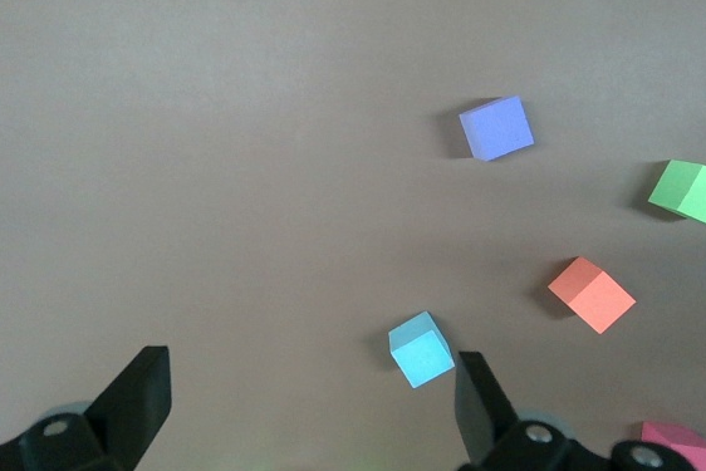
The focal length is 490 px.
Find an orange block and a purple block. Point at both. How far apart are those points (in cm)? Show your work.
Orange block: pixel (584, 286), depth ≈ 59.4 cm
Purple block: pixel (495, 126), depth ≈ 56.1 cm
Gap across the image ≈ 22.7 cm
Depth gap = 59.4 - 56.1 = 3.3 cm
Total distance = √(gap across the image² + depth gap²) = √(22.7² + 3.3²) = 22.9 cm
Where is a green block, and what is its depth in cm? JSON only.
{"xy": [694, 191], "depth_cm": 56.1}
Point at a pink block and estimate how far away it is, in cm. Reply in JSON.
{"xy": [682, 440], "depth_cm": 64.5}
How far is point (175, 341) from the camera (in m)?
0.69
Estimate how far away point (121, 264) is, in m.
0.67
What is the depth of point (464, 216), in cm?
64.3
